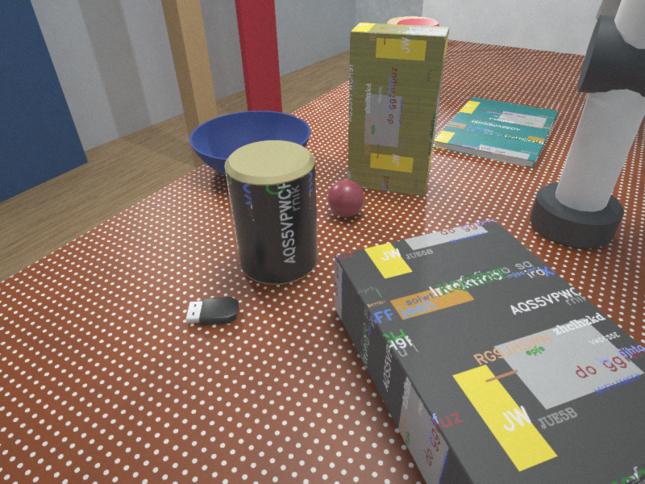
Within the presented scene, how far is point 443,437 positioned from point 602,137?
0.31 metres

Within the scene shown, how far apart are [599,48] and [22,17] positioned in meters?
2.58

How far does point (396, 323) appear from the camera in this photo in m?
0.30

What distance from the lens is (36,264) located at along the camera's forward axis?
0.44m

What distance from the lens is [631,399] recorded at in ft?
0.82

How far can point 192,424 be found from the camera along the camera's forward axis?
30.5 cm

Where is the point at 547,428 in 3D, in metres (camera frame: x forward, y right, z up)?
(0.236, 0.116, -0.096)

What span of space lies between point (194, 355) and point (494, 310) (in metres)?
0.22

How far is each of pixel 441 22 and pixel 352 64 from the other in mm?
766

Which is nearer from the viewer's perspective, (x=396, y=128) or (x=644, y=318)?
(x=644, y=318)

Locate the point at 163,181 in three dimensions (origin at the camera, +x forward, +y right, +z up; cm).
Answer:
(245.8, -85.4, 32.2)

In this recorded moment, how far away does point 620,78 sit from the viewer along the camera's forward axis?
1.192ft

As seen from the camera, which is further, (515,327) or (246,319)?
(246,319)

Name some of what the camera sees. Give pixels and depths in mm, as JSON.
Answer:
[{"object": "can", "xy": [274, 210], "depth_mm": 362}, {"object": "ball", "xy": [346, 198], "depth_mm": 473}, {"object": "box", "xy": [394, 104], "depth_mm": 478}, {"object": "plug", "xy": [213, 310], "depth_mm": 377}]

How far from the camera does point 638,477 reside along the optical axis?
0.22 meters

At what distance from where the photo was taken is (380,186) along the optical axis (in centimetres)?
54.0

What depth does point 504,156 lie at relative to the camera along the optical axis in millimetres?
595

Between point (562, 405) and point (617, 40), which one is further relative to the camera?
point (617, 40)
